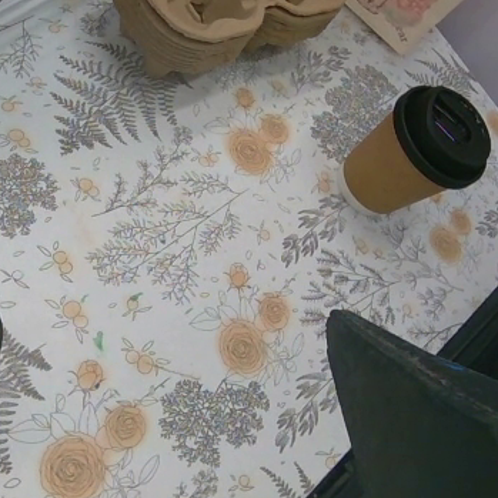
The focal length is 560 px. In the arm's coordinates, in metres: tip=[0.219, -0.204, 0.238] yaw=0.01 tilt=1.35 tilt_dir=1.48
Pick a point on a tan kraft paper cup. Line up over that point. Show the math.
Tan kraft paper cup: at (395, 169)
Spot straight below the gripper: (17, 429)
Error right in the image ≈ 0.257 m
Error up in the image ≈ 0.202 m
Image right, in the arm's axes = (cos(yaw), sin(yaw)) = (cos(0.01), sin(0.01)) = (1.000, 0.010)
Image up, in the arm's axes = (-sin(yaw), cos(yaw)) = (-0.010, 1.000)
Move = error right * image right + error up * image up = 0.257 * (1.000, 0.010) + 0.202 * (-0.010, 1.000) = (0.255, 0.205) m
New position = tip + move = (0.219, -0.204) + (0.255, 0.205) = (0.474, 0.001) m
Length of the move = sqrt(0.255^2 + 0.205^2) = 0.327 m
Lined up to begin with (within 0.02 m)? 0.327 >= 0.02, so no
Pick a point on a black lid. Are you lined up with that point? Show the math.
Black lid: at (443, 134)
Spot straight below the gripper: (17, 429)
Error right in the image ≈ 0.268 m
Error up in the image ≈ 0.212 m
Image right, in the arm's axes = (cos(yaw), sin(yaw)) = (cos(0.01), sin(0.01)) = (1.000, 0.010)
Image up, in the arm's axes = (-sin(yaw), cos(yaw)) = (-0.010, 1.000)
Move = error right * image right + error up * image up = 0.268 * (1.000, 0.010) + 0.212 * (-0.010, 1.000) = (0.266, 0.215) m
New position = tip + move = (0.219, -0.204) + (0.266, 0.215) = (0.485, 0.011) m
Length of the move = sqrt(0.266^2 + 0.215^2) = 0.342 m
Lined up (within 0.02 m)? 0.342 >= 0.02, so no
